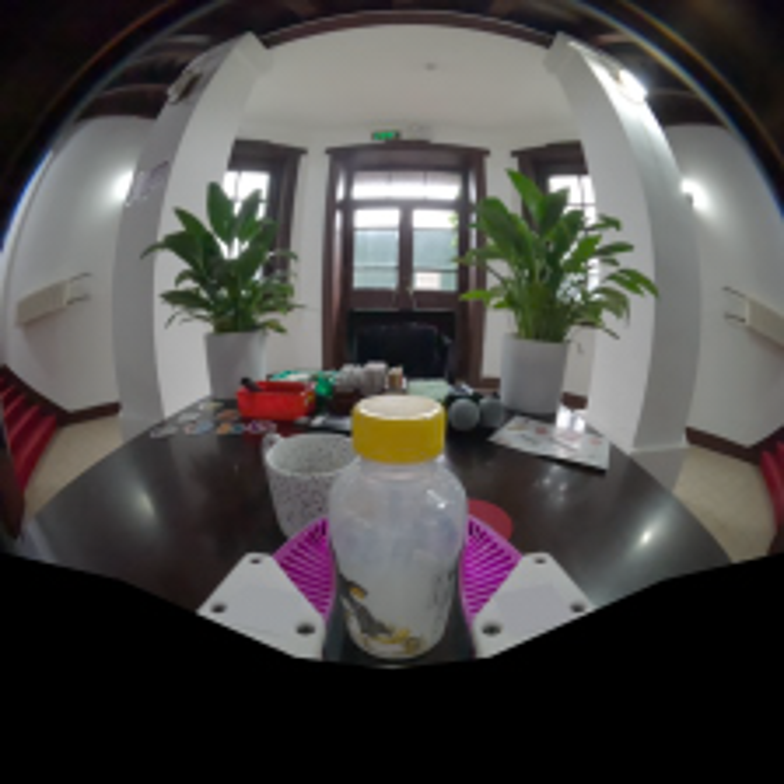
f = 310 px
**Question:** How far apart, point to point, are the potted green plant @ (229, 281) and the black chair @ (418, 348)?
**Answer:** 67.7 cm

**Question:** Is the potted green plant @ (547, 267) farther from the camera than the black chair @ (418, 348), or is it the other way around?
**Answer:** The black chair

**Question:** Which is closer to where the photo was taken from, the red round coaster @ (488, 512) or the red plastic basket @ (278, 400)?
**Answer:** The red round coaster

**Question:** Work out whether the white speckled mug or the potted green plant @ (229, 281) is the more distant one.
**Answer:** The potted green plant

